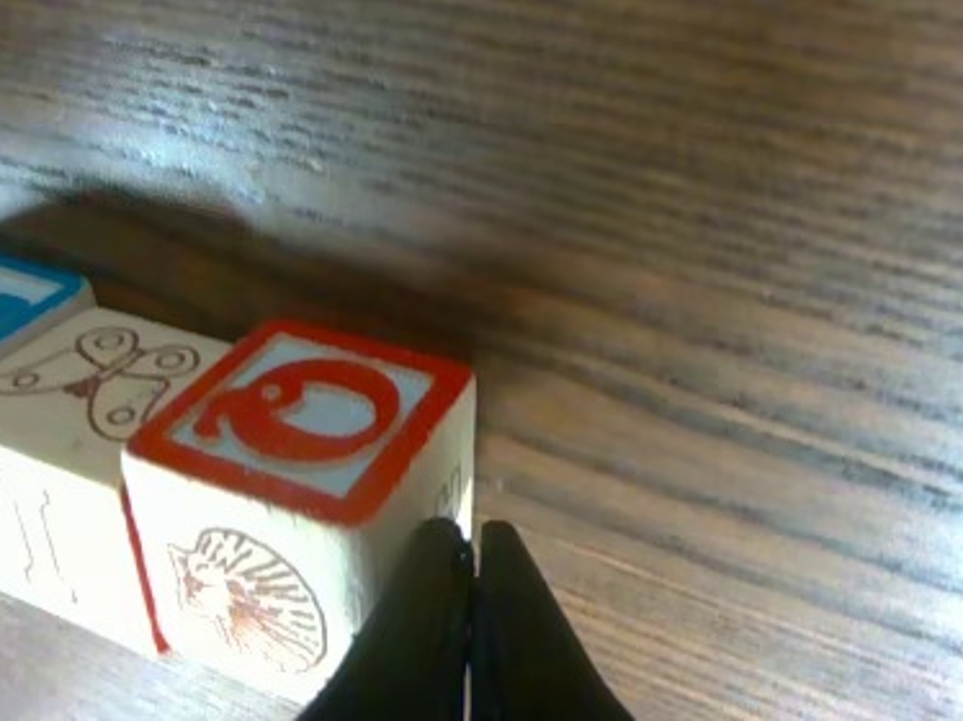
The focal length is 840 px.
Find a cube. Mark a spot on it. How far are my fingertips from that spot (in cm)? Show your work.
Where the fingertips would meet: at (462, 561), depth ≈ 9.5 cm
Cube: at (302, 454), depth ≈ 9.0 cm
Ahead = object depth - fingertip depth = 9.0 - 9.5 = -0.5 cm
Right of the fingertips ≈ -1.7 cm
Down from the fingertips ≈ -1.3 cm
Total distance = √(ahead² + right² + down²) = √((-0.5)² + (-1.7)² + (-1.3)²) = 2.2 cm
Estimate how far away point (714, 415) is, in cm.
9.3
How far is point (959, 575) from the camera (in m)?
0.089
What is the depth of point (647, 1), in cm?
7.7
